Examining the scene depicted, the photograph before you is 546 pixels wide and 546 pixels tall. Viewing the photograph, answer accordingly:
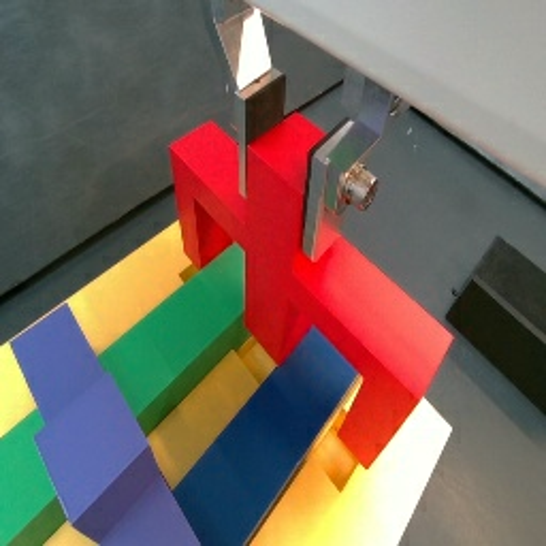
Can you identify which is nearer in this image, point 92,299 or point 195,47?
point 92,299

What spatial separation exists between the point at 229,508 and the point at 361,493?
0.272 ft

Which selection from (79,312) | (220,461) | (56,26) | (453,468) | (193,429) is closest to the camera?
(220,461)

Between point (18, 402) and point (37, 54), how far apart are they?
228 millimetres

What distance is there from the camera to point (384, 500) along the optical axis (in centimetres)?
19.5

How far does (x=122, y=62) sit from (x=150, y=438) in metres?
0.277

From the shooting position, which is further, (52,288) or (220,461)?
(52,288)

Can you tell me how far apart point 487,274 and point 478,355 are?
7.3cm

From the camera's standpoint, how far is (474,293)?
297 millimetres

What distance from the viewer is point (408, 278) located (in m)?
0.351

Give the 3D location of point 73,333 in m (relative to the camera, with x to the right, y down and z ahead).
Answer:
(-0.102, 0.023, 0.176)

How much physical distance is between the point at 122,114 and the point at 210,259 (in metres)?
0.185

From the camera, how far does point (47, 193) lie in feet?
0.983

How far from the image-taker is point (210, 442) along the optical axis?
20.0cm

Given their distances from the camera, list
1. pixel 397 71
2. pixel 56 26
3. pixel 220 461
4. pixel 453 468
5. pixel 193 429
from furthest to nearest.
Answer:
pixel 56 26, pixel 453 468, pixel 193 429, pixel 220 461, pixel 397 71

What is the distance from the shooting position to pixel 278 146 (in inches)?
5.34

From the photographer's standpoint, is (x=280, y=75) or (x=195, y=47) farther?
(x=195, y=47)

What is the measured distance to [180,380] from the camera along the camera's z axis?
0.192m

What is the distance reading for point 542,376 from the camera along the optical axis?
281mm

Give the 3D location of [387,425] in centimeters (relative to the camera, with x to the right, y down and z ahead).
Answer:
(5.1, 4.8, 14.1)

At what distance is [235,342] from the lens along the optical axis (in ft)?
0.753

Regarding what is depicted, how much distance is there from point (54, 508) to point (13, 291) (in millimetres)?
194

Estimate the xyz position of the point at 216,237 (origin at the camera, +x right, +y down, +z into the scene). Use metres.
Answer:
(-0.034, -0.019, 0.226)
